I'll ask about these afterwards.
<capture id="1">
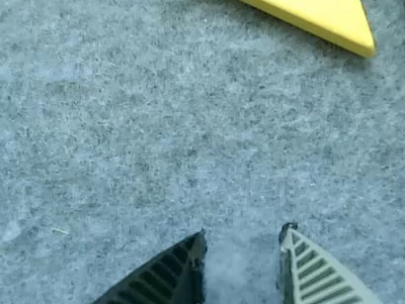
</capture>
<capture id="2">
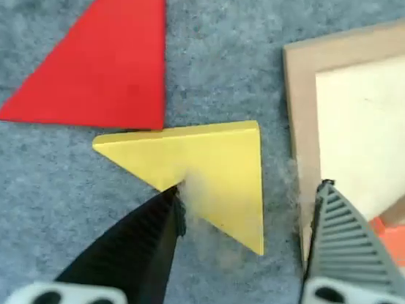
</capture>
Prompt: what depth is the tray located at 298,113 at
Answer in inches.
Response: about 4.9 inches

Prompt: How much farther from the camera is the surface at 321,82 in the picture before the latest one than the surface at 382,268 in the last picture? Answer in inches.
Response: 1.9 inches

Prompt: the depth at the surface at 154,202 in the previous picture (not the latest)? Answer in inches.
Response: about 5.4 inches

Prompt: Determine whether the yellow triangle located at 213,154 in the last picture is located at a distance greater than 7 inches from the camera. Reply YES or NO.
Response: NO

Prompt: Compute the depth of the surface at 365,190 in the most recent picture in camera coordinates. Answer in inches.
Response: about 5.7 inches

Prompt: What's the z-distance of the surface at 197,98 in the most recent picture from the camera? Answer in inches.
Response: about 5.1 inches

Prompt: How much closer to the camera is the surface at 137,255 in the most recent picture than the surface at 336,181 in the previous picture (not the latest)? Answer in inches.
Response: 1.3 inches

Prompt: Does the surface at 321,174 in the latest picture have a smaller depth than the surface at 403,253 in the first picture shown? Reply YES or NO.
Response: NO

